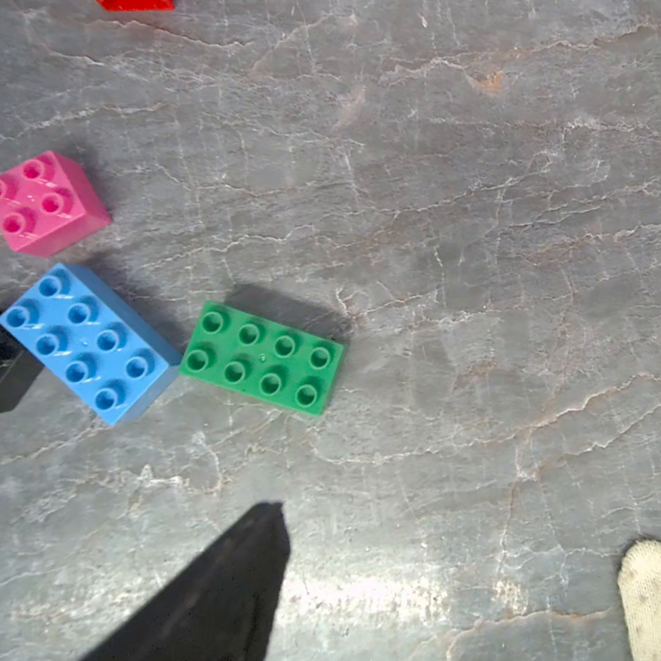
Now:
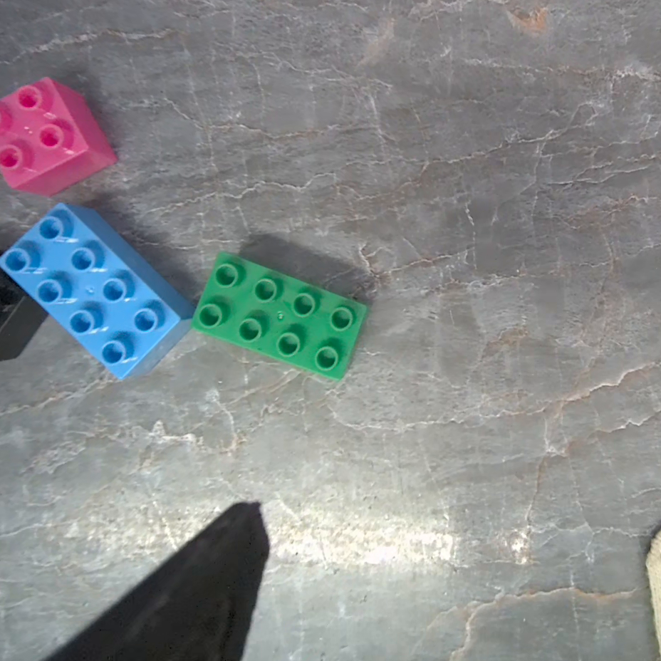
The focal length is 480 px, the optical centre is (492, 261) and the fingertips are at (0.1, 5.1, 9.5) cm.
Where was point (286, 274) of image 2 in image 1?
[268, 319]
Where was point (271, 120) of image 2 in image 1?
[254, 179]
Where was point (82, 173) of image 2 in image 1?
[79, 235]
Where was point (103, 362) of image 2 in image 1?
[95, 410]
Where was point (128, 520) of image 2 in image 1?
[116, 564]
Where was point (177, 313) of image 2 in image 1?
[165, 360]
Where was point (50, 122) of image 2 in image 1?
[51, 190]
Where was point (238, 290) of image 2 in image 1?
[224, 336]
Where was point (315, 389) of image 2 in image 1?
[296, 427]
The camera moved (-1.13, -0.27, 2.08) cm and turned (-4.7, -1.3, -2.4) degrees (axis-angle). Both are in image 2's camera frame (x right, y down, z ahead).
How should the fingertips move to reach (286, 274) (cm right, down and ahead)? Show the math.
Same point in image 1: (268, 319)
Lens distortion: small
With the camera's turn undone = (268, 319) rotated by (4.7, 1.3, 2.4) degrees = (281, 270)
Shift in x = 281 − 286 = -5 px, too small to triangulate
Depth by eye ≈ 20.0 cm
Right of the camera = (x − centre x) × depth / focal length = (286 − 492) × 20.0 / 480 = -8.6 cm
Down from the camera = (y − centre y) × depth / focal length = (274 − 261) × 20.0 / 480 = 0.5 cm
Offset = (right, down, depth) − fingertips = (-8.6, 0.5, 20.0) − (0.1, 5.1, 9.5) = (-8.7, -4.6, 10.5) cm
Between the fingers? no
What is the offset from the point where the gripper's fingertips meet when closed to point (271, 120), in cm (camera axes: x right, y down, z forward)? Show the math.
Same point in image 1: (254, 179)
Lens distortion: small
With the camera's turn undone = (254, 179) rotated by (4.7, 1.3, 2.4) degrees = (268, 129)
Shift in y = 129 − 120 = 9 px, too small to triangulate
Depth by eye ≈ 22.1 cm
Right of the camera ≈ -10.2 cm
Down from the camera ≈ -6.1 cm
Offset = (right, down, depth) − fingertips = (-10.2, -6.1, 22.1) − (0.1, 5.1, 9.5) = (-10.3, -11.2, 12.6) cm
Between the fingers? no
